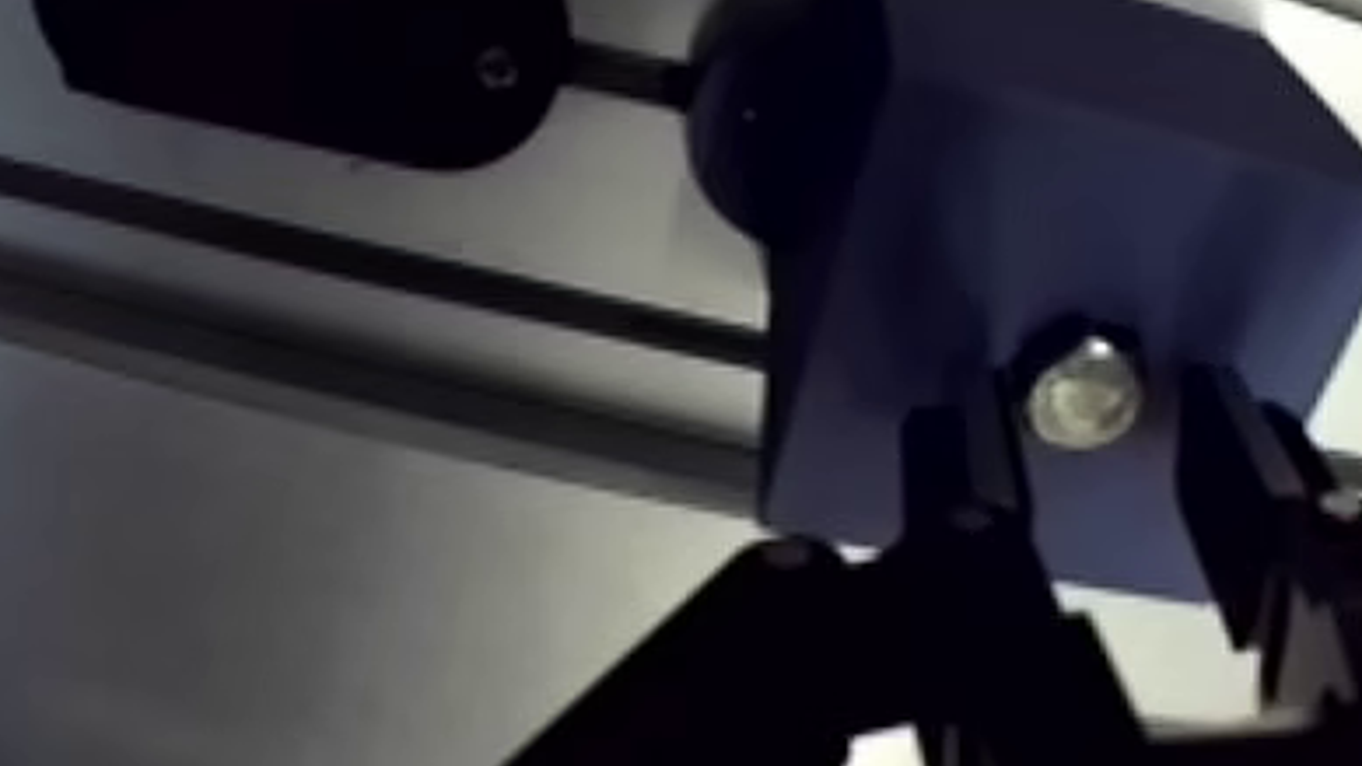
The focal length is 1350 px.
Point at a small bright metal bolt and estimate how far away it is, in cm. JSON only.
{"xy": [1087, 396], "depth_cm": 18.3}
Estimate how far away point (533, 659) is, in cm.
28.9
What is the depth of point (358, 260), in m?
0.257
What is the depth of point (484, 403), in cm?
27.0
